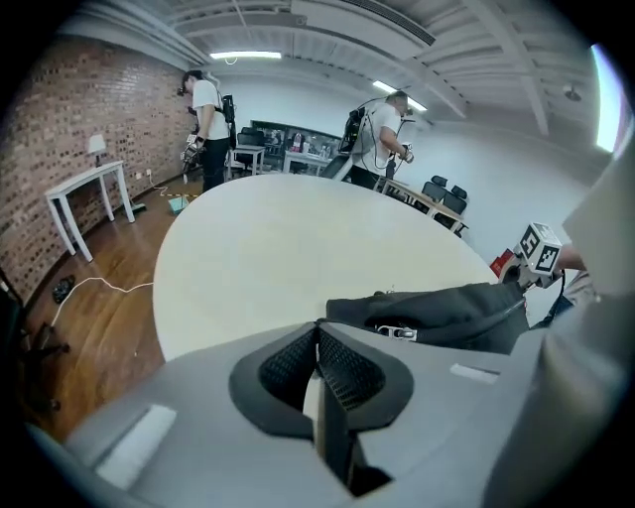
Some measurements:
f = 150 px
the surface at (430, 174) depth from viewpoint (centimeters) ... 293.1
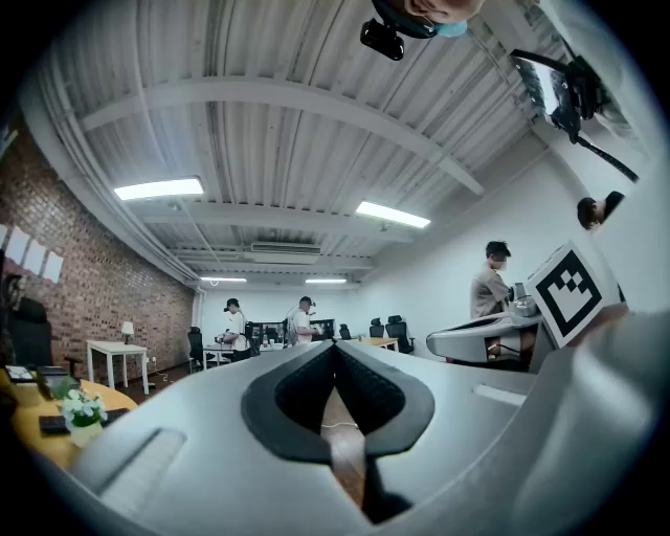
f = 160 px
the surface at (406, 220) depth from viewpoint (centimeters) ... 201.7
